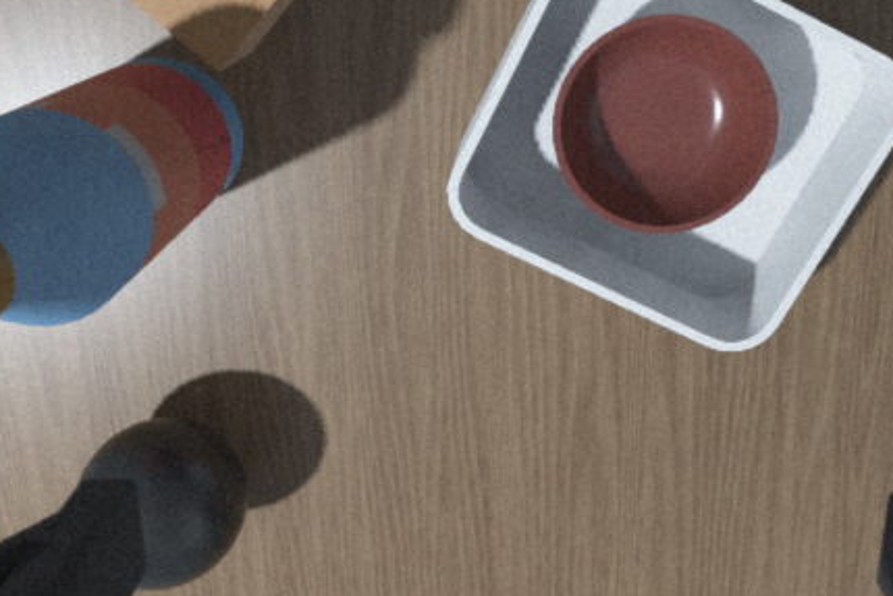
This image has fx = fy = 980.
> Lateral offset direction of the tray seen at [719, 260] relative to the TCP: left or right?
right
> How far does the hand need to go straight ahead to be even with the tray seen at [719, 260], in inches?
11 in
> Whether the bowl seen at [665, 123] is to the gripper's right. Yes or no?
yes
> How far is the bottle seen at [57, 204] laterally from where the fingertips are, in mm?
left by 122 mm
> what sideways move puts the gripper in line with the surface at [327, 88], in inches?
left by 3 in
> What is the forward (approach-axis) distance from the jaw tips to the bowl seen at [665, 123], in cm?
27 cm
